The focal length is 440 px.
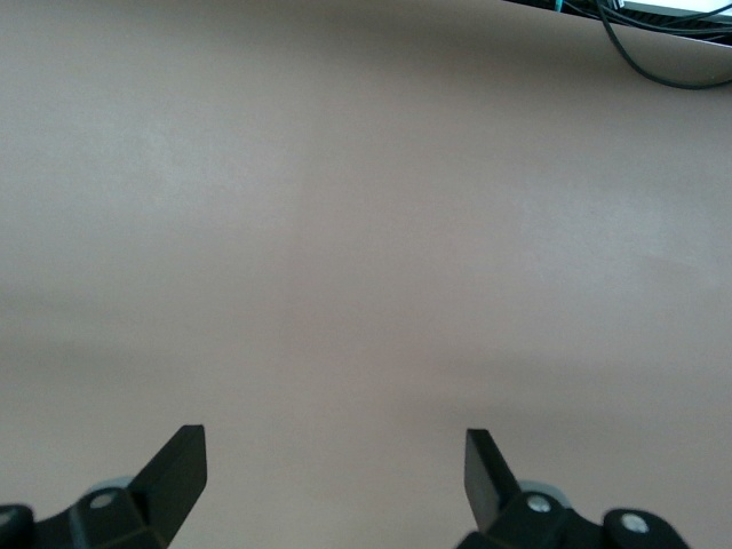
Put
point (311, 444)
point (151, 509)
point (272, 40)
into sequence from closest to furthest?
point (151, 509)
point (272, 40)
point (311, 444)

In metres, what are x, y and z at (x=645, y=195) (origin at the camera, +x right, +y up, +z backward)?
(0.370, 0.109, -0.586)

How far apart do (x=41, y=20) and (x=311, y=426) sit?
0.619 m

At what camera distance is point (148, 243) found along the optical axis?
0.572 meters

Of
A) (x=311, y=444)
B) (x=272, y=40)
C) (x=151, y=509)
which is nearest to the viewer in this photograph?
(x=151, y=509)

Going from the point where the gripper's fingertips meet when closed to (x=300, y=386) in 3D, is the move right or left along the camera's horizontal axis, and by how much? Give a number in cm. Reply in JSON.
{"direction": "left", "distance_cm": 8.1}

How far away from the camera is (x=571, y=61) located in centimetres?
57.0

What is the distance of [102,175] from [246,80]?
22.2cm

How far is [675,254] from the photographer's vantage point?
0.594m

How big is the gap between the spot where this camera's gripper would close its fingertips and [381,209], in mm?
440

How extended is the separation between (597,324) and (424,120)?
0.358 metres

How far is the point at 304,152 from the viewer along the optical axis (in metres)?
0.569

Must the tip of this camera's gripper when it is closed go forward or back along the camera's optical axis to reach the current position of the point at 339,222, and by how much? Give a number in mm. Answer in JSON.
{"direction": "forward", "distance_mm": 414}

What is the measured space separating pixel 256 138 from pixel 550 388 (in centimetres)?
51.3

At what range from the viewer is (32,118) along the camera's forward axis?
0.556 meters

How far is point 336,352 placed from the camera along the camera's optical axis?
59.0 cm

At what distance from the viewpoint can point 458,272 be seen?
1.926ft

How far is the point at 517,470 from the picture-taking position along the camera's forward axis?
610 mm

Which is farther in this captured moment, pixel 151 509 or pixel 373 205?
pixel 373 205

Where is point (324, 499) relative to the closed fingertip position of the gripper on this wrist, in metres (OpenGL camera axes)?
(-0.051, -0.247, -0.441)

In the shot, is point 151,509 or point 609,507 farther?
point 609,507

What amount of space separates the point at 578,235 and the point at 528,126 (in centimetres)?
15.8

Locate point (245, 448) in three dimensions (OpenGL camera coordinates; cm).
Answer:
(-16.7, -23.4, -59.7)

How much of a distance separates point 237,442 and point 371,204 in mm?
366

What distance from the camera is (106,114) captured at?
558 mm

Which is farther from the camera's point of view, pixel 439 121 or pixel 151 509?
pixel 439 121

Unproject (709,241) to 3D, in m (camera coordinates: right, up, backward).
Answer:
(0.461, 0.047, -0.593)
